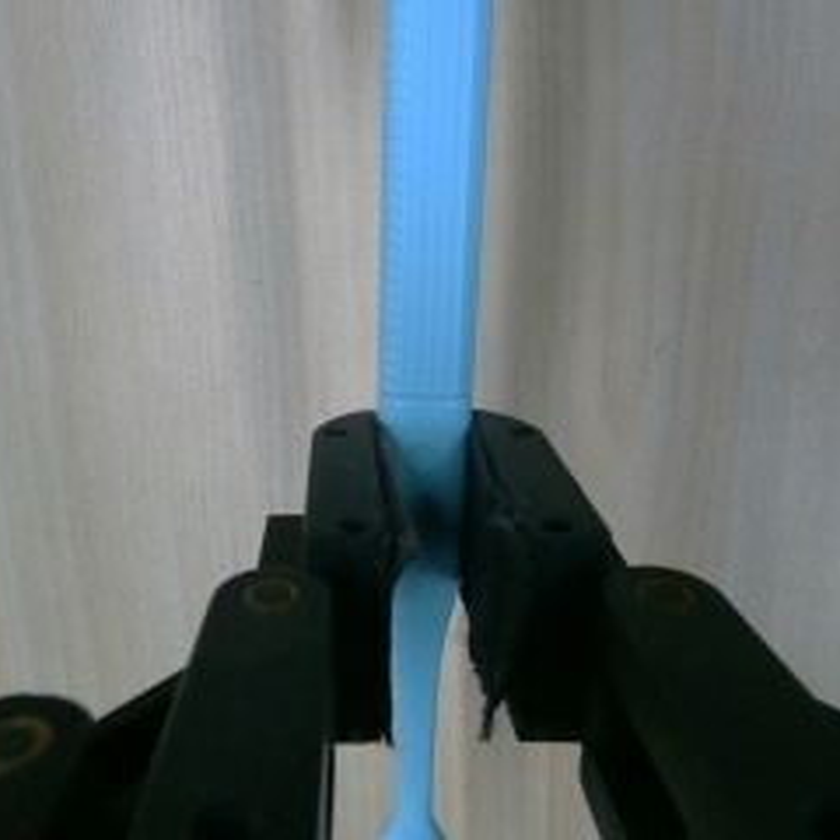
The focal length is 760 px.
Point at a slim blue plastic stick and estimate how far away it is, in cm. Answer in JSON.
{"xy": [435, 281], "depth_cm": 8.8}
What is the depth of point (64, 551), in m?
0.178
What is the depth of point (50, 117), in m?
0.159
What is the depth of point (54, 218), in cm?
16.3
